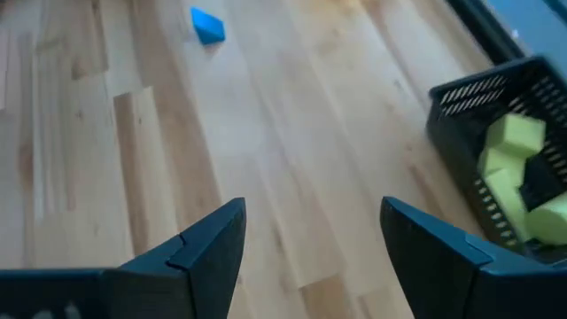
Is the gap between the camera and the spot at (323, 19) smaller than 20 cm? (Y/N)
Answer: N
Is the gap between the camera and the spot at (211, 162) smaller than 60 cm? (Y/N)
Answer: Y
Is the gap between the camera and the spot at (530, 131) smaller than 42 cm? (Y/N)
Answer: Y
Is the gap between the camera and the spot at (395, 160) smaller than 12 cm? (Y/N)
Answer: N
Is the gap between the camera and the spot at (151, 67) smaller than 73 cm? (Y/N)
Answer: Y
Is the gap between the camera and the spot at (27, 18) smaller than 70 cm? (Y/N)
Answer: Y
